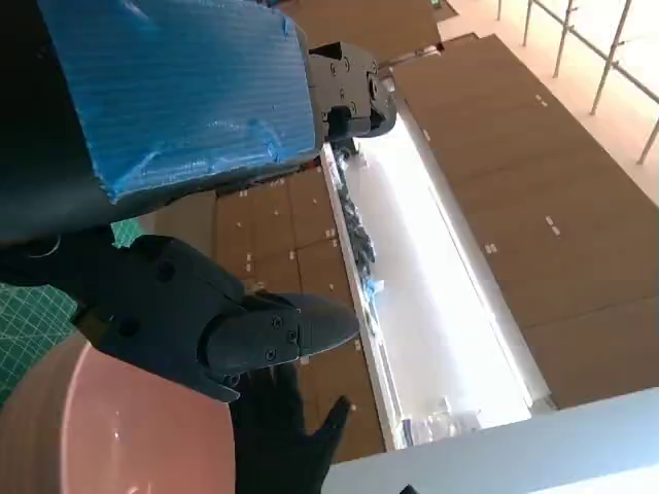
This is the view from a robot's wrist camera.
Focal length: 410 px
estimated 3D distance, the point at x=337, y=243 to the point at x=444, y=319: 0.75 metres
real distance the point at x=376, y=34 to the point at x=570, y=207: 2.53 metres
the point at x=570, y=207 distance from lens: 2.10 metres
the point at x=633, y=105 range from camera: 2.85 metres
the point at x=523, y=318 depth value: 1.81 metres
